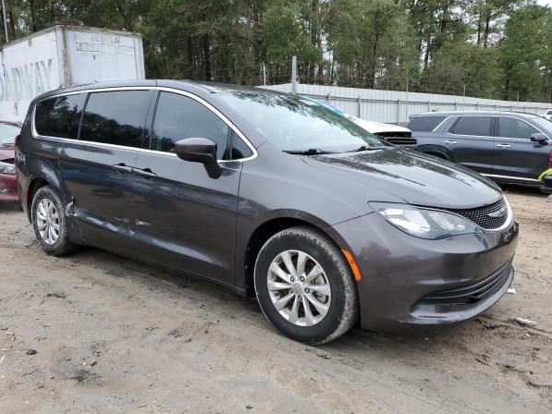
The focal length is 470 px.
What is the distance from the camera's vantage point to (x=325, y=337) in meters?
2.90

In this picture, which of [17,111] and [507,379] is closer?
[507,379]

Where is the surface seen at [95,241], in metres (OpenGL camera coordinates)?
(-1.64, -0.32, -4.30)

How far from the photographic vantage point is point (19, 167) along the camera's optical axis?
520 centimetres

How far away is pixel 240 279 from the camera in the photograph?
10.6 feet

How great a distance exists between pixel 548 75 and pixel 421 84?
2939 centimetres

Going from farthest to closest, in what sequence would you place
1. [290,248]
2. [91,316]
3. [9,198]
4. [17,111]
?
[17,111] > [9,198] > [91,316] > [290,248]

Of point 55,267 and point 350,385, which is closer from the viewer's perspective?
point 350,385

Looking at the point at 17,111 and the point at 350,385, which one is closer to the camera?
the point at 350,385

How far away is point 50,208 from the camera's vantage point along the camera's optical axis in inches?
189

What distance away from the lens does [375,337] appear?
3209 millimetres

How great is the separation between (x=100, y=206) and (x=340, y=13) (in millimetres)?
26943

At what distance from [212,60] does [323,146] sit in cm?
2876

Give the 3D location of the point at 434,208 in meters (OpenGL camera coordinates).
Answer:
(0.91, -0.01, -2.72)

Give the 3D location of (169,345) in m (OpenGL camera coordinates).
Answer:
(-0.69, -0.90, -3.06)

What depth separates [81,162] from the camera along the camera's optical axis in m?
4.28

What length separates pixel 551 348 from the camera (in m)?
3.06

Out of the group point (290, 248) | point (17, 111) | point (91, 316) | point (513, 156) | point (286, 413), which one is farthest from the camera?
point (17, 111)

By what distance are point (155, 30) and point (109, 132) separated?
27411mm

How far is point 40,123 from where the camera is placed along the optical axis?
500cm

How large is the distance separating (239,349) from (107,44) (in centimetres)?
976

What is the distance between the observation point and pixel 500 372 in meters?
2.78

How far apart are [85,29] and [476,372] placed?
1064 centimetres
